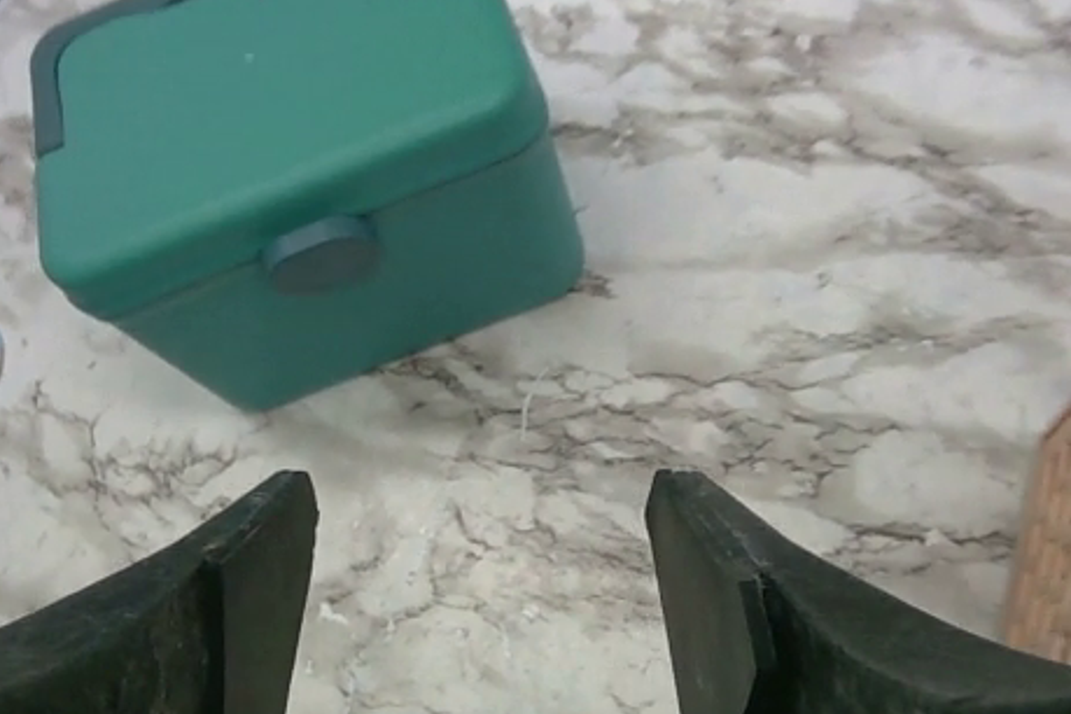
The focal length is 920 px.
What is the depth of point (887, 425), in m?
0.412
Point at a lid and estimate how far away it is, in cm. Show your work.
Pixel: (337, 68)
Edges: (41, 220), (507, 11)
Span in pixels = sqrt((507 - 41)^2 + (220 - 11)^2) = 511 px
Real span: about 20.4 cm
Depth = focal length * real span / span in pixels = 920 * 20.4 / 511 = 36.7 cm
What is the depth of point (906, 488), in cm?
39.9
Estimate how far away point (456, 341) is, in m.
0.481
